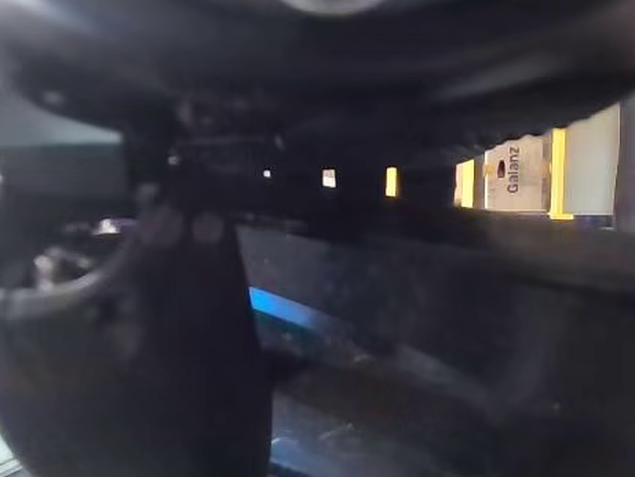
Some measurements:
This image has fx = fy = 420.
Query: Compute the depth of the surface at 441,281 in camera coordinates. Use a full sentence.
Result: The surface at 441,281 lies at roughly 7.1 cm from the camera.
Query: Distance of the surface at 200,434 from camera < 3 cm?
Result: no
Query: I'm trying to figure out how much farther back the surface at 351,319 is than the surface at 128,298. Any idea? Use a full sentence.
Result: The surface at 351,319 is farther from the camera than the surface at 128,298 by 2.1 cm.
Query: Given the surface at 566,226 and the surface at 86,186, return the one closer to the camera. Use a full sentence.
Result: Between the surface at 566,226 and the surface at 86,186, the lens is nearest to the surface at 86,186.
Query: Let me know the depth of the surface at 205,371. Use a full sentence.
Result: Judging by eye, the surface at 205,371 is 6.0 cm from the camera.
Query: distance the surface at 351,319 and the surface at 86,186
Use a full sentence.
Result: Taking depth into account, the surface at 351,319 and the surface at 86,186 are 4.7 cm apart.
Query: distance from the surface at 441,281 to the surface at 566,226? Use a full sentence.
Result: The surface at 441,281 and the surface at 566,226 sit about 2.4 cm from each other.
